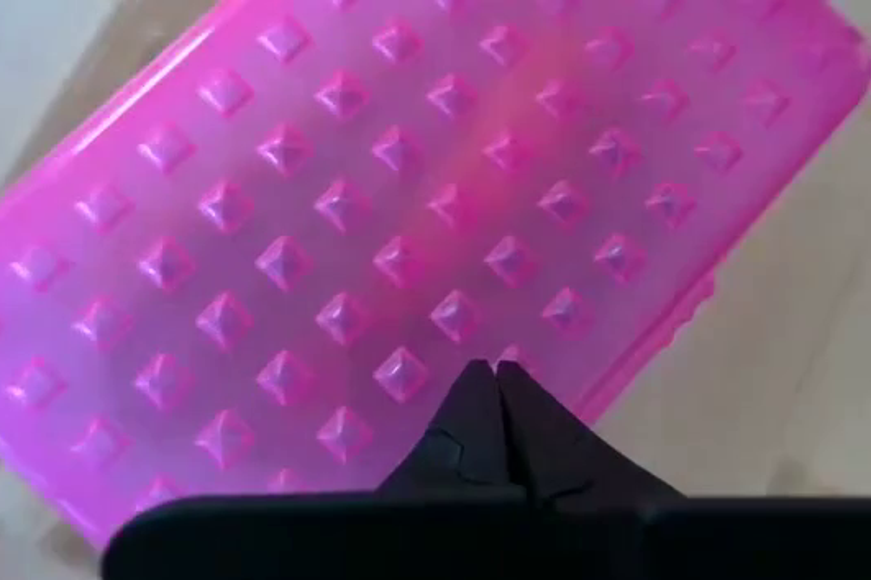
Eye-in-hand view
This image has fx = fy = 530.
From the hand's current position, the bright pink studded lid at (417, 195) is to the left.
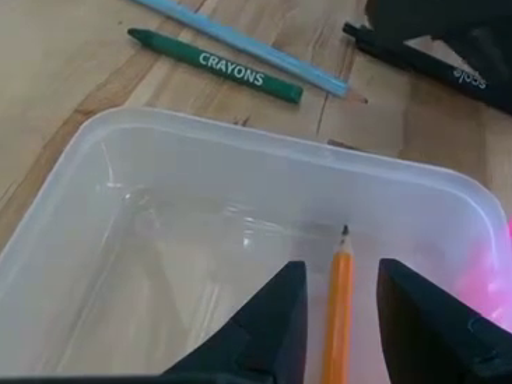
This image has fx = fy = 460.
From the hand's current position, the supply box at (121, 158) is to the left.
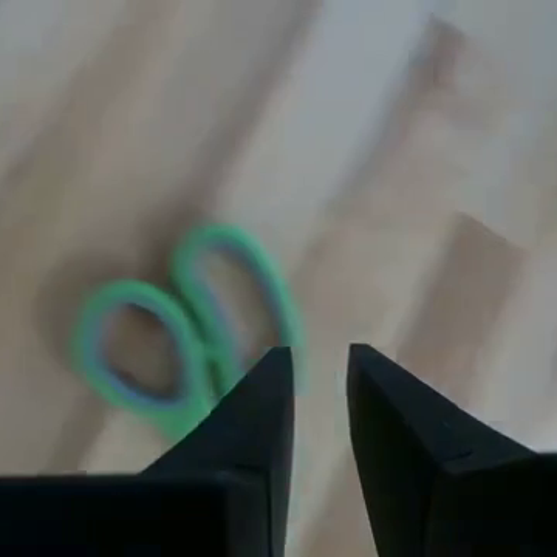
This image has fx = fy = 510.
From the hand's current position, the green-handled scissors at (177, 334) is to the left.
